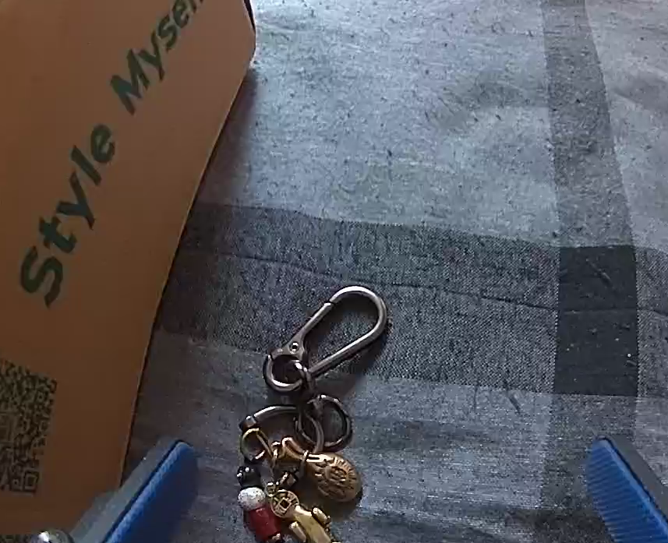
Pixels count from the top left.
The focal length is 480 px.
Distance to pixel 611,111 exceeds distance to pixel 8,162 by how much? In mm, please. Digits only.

91

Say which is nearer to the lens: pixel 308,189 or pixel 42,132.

pixel 42,132

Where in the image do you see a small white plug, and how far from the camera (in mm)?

Small white plug not found.

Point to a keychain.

304,463

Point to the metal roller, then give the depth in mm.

Can't see any metal roller.

